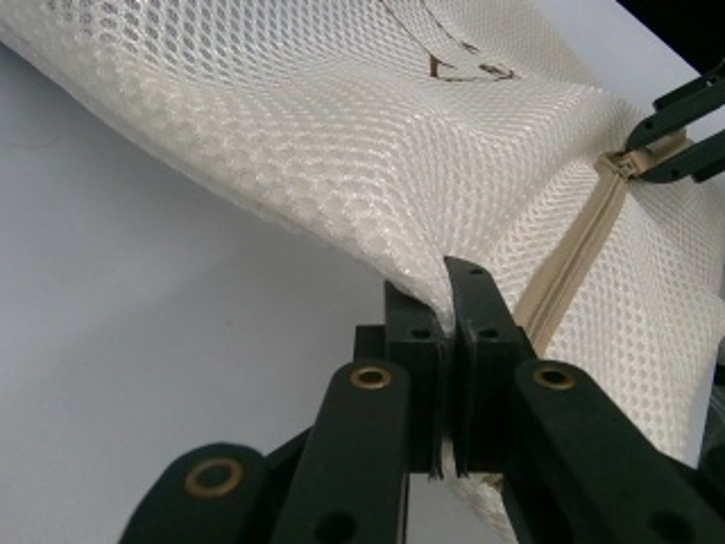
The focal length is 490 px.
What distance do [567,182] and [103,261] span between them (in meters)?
0.154

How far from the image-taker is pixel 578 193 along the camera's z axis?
0.173m

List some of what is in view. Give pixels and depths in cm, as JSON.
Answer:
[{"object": "zipper", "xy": [569, 261], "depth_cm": 14.6}]

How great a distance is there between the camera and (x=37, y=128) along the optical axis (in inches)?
5.70

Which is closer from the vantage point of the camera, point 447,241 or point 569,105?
point 447,241

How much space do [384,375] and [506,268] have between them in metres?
0.079

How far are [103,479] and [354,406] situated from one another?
7.6 centimetres

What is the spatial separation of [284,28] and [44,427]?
13.9 centimetres

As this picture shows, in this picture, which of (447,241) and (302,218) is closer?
(302,218)

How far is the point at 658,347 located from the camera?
5.40 inches

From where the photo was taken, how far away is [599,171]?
0.190 m

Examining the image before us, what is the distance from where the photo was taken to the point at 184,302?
0.445 ft

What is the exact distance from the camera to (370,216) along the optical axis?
0.089 metres

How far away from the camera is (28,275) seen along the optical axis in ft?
0.405

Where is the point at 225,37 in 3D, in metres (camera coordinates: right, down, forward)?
(-0.037, -0.064, 0.135)

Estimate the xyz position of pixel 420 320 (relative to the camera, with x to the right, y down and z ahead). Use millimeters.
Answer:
(10, 8, 83)

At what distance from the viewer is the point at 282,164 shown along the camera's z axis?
0.092m

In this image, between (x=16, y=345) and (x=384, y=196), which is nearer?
(x=384, y=196)
